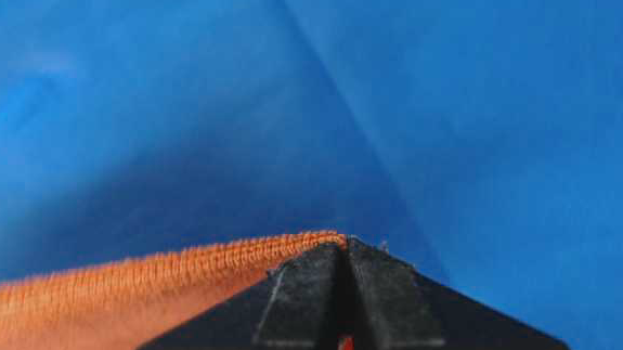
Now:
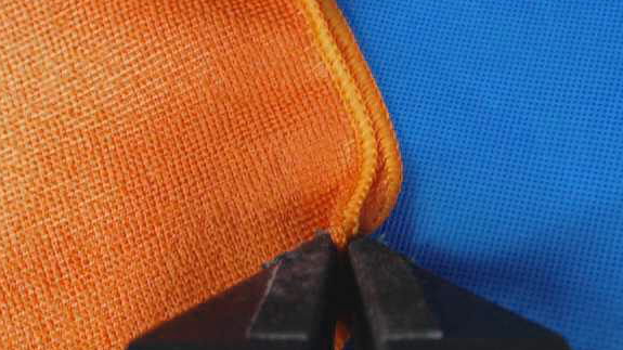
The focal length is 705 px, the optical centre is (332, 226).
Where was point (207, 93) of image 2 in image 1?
hidden
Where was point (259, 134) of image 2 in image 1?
out of view
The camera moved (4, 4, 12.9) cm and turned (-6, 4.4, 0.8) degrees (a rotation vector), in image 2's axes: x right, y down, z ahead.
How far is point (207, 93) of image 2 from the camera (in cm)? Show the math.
Same point in image 1: hidden, so can't triangulate
Estimated depth ≈ 17.1 cm
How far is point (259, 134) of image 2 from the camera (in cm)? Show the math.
Same point in image 1: out of view, so can't triangulate
Estimated depth ≈ 17.1 cm
